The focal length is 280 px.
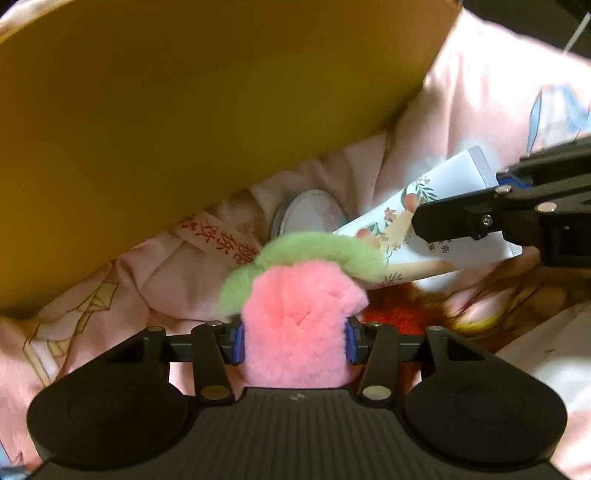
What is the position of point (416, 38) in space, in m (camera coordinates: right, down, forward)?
(0.066, -0.115, 0.109)

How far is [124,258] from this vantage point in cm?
13.0

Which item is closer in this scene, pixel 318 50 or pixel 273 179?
pixel 318 50

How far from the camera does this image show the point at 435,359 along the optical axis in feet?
0.226

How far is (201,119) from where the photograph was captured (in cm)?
9.0

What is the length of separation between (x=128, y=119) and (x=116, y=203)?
4.0 centimetres

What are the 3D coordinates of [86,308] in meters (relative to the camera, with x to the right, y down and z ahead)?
(-0.115, 0.034, 0.115)

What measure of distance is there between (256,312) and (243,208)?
0.213ft

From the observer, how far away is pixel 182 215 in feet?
0.439

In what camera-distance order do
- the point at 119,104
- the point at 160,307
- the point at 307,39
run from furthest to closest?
the point at 160,307 > the point at 307,39 > the point at 119,104

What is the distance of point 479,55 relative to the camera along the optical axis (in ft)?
0.457

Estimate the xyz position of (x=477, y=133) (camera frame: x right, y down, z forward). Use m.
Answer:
(0.122, -0.077, 0.145)

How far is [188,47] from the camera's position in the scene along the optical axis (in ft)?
0.197

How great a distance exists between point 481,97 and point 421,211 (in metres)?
0.114

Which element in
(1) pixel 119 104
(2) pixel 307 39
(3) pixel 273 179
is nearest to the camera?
(1) pixel 119 104

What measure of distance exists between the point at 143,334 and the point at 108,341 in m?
0.064

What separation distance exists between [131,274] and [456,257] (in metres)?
0.175

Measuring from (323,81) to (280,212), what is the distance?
0.085 metres

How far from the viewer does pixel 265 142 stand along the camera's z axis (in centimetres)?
12.7

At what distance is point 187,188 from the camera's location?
0.119 metres

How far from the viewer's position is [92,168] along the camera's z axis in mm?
73

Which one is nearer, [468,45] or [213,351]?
[213,351]

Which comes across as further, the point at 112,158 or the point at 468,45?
the point at 468,45
